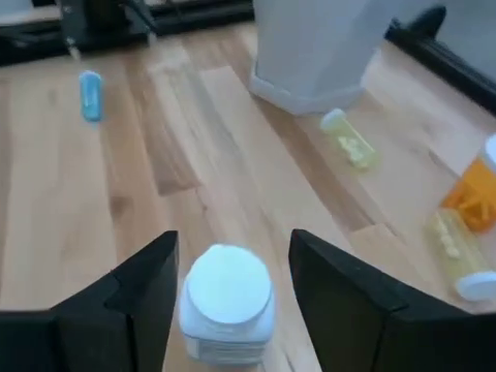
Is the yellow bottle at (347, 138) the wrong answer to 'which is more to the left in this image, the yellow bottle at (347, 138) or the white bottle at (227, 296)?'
Yes.

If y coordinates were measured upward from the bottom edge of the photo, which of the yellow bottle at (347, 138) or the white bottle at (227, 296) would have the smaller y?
The white bottle.

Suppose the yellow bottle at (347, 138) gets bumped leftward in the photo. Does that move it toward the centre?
Yes.

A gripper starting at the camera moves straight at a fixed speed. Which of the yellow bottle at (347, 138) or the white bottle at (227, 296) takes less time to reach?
The white bottle.

